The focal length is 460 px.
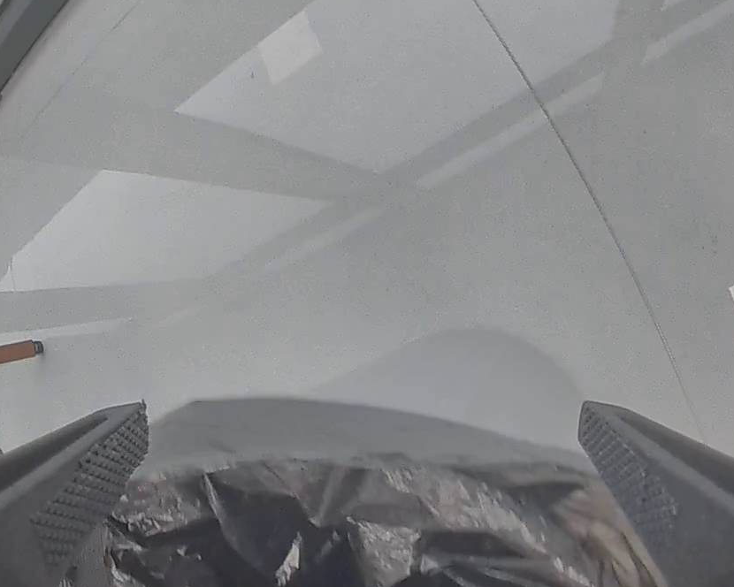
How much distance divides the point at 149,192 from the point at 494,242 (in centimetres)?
37.4

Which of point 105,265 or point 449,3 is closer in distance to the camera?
point 449,3

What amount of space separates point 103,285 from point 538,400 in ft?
1.623

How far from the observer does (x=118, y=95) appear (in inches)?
19.04

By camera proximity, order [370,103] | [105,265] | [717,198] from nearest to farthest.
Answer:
1. [717,198]
2. [370,103]
3. [105,265]

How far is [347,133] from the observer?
14.25 inches

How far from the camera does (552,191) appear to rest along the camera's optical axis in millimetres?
301

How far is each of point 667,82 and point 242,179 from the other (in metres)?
0.363

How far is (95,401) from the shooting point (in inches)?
22.04

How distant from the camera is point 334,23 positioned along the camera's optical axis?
353 millimetres

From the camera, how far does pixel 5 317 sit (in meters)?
0.662

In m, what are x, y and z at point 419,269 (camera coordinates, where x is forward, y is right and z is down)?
(0.351, 0.040, -0.018)

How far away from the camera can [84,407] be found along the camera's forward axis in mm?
574

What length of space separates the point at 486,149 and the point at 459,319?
0.416 feet

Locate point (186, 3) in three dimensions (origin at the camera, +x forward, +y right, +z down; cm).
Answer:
(42.4, -20.7, -31.6)

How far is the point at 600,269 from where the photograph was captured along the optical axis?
29.4 centimetres

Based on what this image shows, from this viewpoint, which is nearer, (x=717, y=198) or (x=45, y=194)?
(x=717, y=198)

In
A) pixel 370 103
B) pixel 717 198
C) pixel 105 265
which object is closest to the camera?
pixel 717 198

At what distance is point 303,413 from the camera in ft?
1.349

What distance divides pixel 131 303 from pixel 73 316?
0.136 m

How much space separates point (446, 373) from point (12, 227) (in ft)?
2.325

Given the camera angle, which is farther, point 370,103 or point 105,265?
point 105,265

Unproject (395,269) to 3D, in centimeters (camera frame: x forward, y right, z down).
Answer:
(35.9, 2.3, -1.9)
